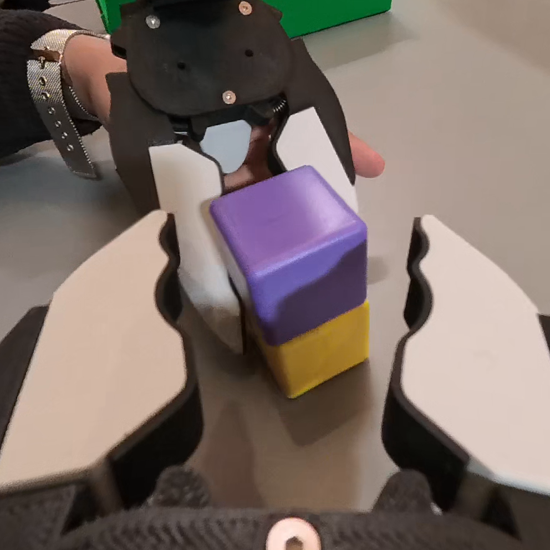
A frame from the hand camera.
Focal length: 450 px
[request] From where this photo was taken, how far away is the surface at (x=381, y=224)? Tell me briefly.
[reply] The surface at (x=381, y=224) lies at roughly 252 mm from the camera.
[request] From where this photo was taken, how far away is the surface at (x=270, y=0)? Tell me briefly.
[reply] The surface at (x=270, y=0) lies at roughly 396 mm from the camera.
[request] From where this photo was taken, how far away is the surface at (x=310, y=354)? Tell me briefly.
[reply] The surface at (x=310, y=354) lies at roughly 170 mm from the camera.
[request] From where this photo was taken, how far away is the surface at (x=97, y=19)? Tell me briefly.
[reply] The surface at (x=97, y=19) lies at roughly 551 mm from the camera.
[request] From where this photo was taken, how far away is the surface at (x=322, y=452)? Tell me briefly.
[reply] The surface at (x=322, y=452) lies at roughly 179 mm from the camera.
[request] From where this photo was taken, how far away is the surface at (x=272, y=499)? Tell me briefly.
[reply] The surface at (x=272, y=499) lies at roughly 172 mm from the camera.
